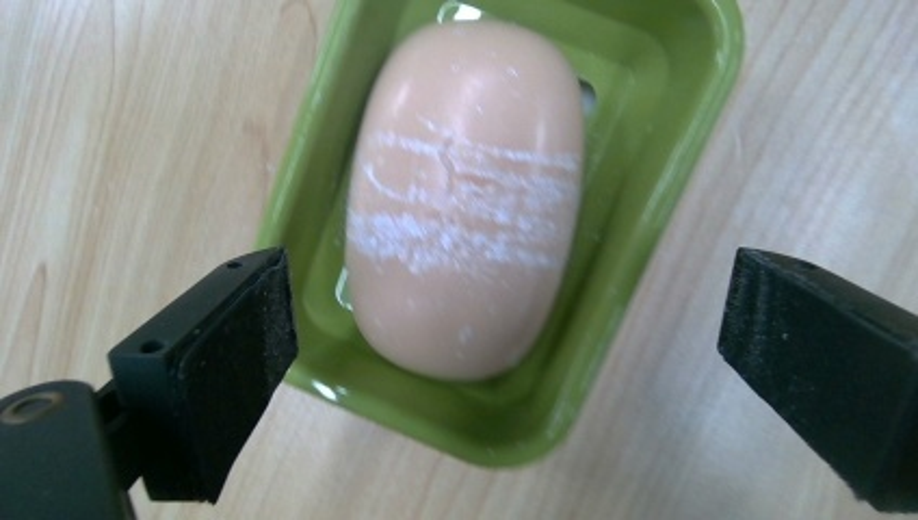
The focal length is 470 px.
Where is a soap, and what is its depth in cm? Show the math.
Location: (464, 196)
Endpoints: (352, 180), (574, 217)
Apparent span = sqrt((574 - 352)^2 + (217 - 180)^2) = 225 px
Physical span: about 5.4 cm
Depth = focal length * physical span / apparent span = 470 * 5.4 / 225 = 11.3 cm
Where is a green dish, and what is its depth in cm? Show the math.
Location: (652, 50)
Endpoints: (305, 102), (650, 253)
Apparent span = sqrt((650 - 305)^2 + (253 - 102)^2) = 377 px
Physical span: about 9.1 cm
Depth = focal length * physical span / apparent span = 470 * 9.1 / 377 = 11.3 cm
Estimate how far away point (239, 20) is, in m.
0.15
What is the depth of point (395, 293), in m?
0.12
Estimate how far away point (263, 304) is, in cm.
8.1
